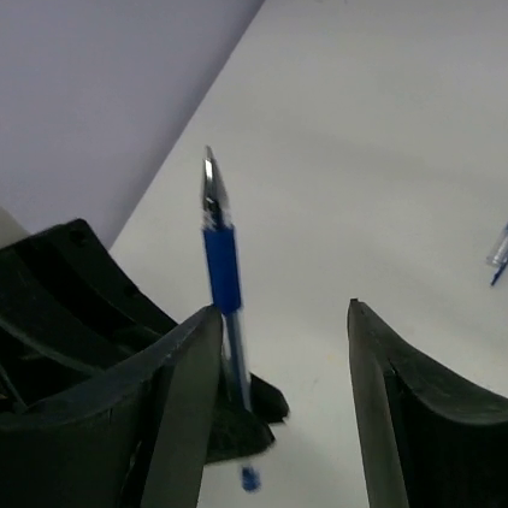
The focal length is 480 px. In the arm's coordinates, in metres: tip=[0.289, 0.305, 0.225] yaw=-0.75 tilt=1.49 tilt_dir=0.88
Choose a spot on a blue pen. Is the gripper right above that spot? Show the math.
Blue pen: pixel (217, 219)
Where the gripper would land: (492, 434)
Offset right in the picture ≈ -0.006 m
Offset up in the picture ≈ 0.024 m
Picture right, in the arm's axes = (cos(yaw), sin(yaw)) = (cos(-0.75), sin(-0.75)) = (0.732, -0.682)
Picture up, in the arm's axes = (-sin(yaw), cos(yaw)) = (0.682, 0.732)
Move = offset right * picture right + offset up * picture up = -0.006 * (0.732, -0.682) + 0.024 * (0.682, 0.732) = (0.012, 0.022) m
Goal = tip + move = (0.289, 0.305) + (0.012, 0.022) = (0.301, 0.327) m
Distance to move = sqrt(0.012^2 + 0.022^2) = 0.025 m
Lined up (within 0.02 m)? 0.025 >= 0.02, so no
